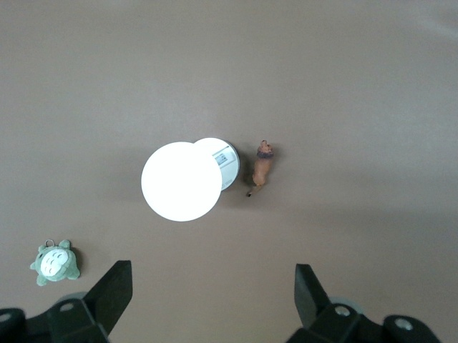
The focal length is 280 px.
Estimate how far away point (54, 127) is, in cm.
65.5
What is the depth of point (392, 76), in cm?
55.8
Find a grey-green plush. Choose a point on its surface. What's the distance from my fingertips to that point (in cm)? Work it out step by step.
Where the fingertips would meet: at (213, 279), depth ≈ 16.4 cm
Grey-green plush: at (56, 262), depth ≈ 63.1 cm
Ahead = object depth - fingertip depth = 63.1 - 16.4 = 46.7 cm
Right of the fingertips ≈ -39.2 cm
Down from the fingertips ≈ 14.0 cm
Distance = √(ahead² + right² + down²) = √(46.7² + (-39.2)² + 14.0²) = 62.6 cm
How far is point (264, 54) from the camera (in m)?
0.583
